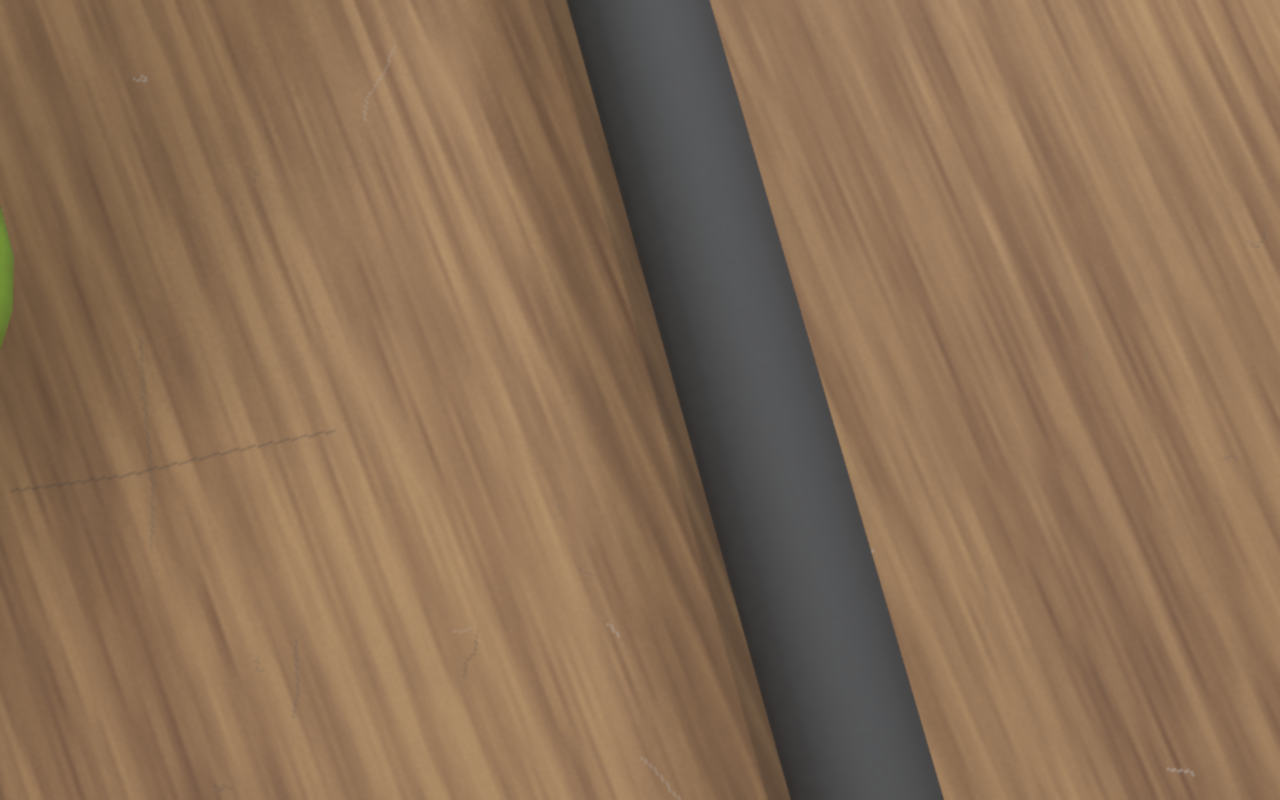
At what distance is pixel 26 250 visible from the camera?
22.76 inches

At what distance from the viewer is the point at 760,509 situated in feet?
1.778

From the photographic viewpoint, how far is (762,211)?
560 mm

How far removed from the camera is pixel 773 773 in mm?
554

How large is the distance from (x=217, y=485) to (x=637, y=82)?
103mm

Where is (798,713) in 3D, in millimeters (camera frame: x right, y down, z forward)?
(26, 52, 535)

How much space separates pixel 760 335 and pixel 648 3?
0.064 m

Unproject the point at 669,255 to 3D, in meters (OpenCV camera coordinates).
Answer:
(0.005, -0.025, 0.556)

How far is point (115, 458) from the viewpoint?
56.8 centimetres

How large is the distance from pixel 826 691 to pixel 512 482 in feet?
0.238

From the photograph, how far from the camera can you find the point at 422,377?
573mm

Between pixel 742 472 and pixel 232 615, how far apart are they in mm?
94

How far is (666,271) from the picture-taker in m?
0.556

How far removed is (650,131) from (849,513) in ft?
0.249

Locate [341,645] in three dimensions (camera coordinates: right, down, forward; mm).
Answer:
(-52, 43, 560)

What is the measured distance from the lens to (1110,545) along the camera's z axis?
566 millimetres

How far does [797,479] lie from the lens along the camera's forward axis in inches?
21.35

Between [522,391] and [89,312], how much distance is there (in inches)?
3.12
